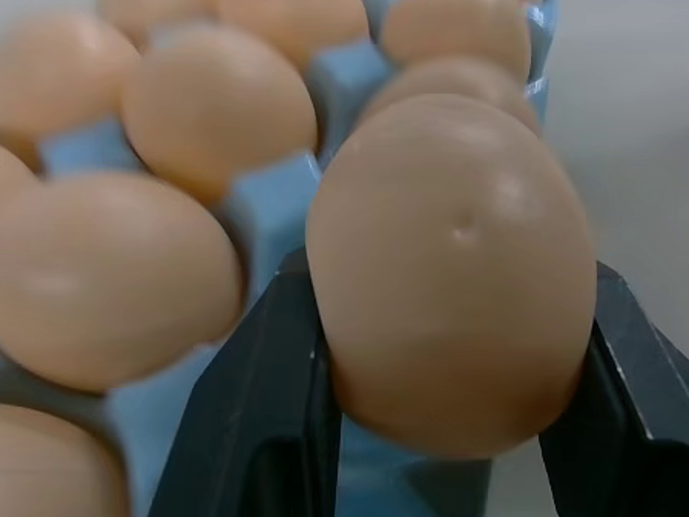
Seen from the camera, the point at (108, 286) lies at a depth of 4 in.
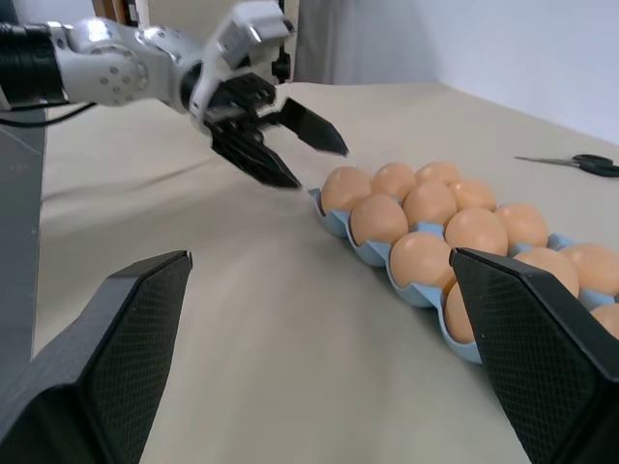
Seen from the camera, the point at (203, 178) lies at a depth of 16 in.
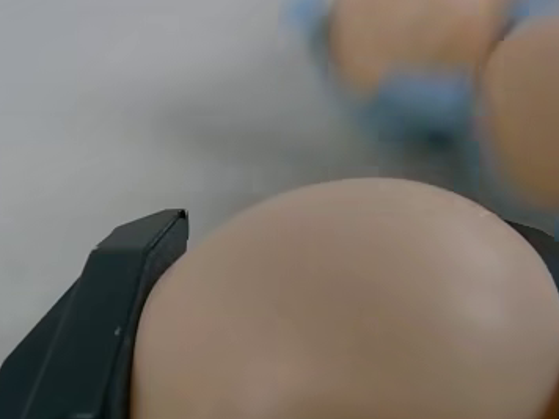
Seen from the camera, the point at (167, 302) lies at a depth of 3 in.
